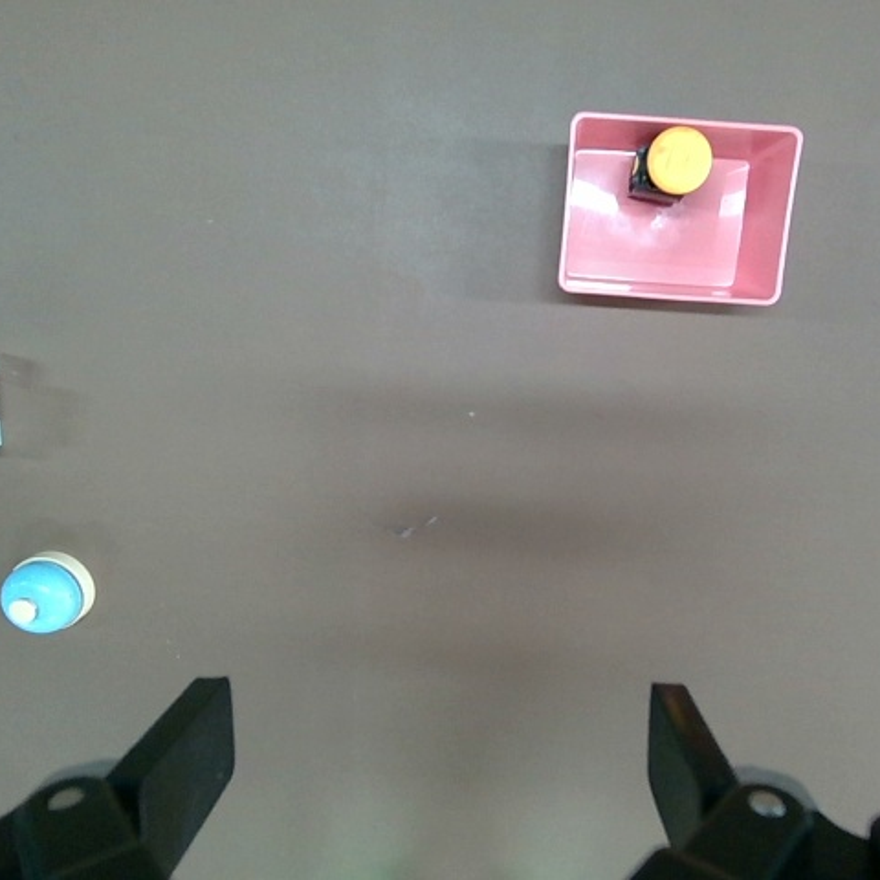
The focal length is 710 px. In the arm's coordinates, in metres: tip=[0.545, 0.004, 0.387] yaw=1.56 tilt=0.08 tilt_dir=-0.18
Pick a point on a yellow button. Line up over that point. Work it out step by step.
Yellow button: at (679, 154)
Where the gripper would land: (482, 418)
Gap right in the image ≈ 0.125 m
Gap up in the image ≈ 0.176 m
Image right, in the arm's axes = (cos(yaw), sin(yaw)) = (cos(1.56), sin(1.56)) = (0.011, 1.000)
Image up, in the arm's axes = (-sin(yaw), cos(yaw)) = (-1.000, 0.011)
Move = gap right · image right + gap up · image up = 0.125 · (0.011, 1.000) + 0.176 · (-1.000, 0.011) = (-0.175, 0.127) m
Goal = tip + move = (0.545, 0.004) + (-0.175, 0.127) = (0.370, 0.131) m
Distance to move = √((-0.175)² + 0.127²) = 0.216 m
Lined up already (within 0.02 m)? 0.216 ≥ 0.02, so no
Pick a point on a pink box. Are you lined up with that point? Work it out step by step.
Pink box: at (715, 246)
Where the gripper would land: (482, 418)
Gap right in the image ≈ 0.174 m
Gap up in the image ≈ 0.127 m
Image right, in the arm's axes = (cos(yaw), sin(yaw)) = (cos(1.56), sin(1.56)) = (0.011, 1.000)
Image up, in the arm's axes = (-sin(yaw), cos(yaw)) = (-1.000, 0.011)
Move = gap right · image right + gap up · image up = 0.174 · (0.011, 1.000) + 0.127 · (-1.000, 0.011) = (-0.125, 0.175) m
Goal = tip + move = (0.545, 0.004) + (-0.125, 0.175) = (0.420, 0.179) m
Distance to move = √((-0.125)² + 0.175²) = 0.215 m
Lined up (within 0.02 m)? 0.215 ≥ 0.02, so no
